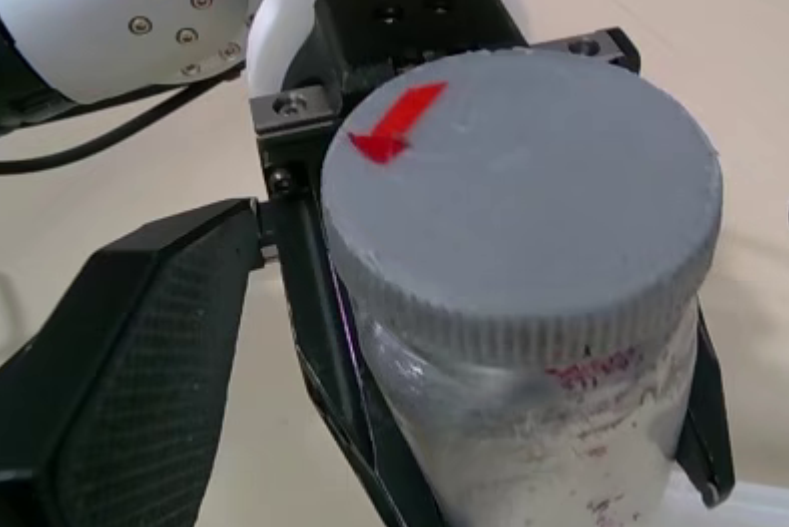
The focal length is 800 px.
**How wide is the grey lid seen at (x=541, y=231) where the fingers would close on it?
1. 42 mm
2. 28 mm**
1. 42 mm

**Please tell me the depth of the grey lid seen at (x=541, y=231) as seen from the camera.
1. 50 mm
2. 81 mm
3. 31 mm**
2. 81 mm

